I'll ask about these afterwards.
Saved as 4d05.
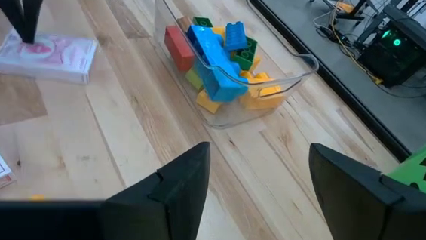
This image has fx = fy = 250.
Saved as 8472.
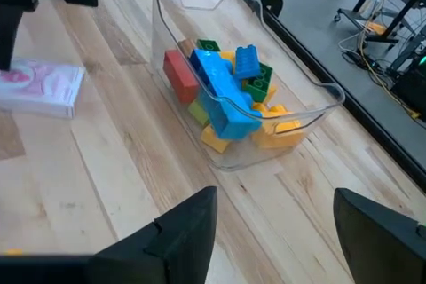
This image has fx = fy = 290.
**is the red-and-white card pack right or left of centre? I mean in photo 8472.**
left

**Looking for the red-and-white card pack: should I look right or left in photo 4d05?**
left

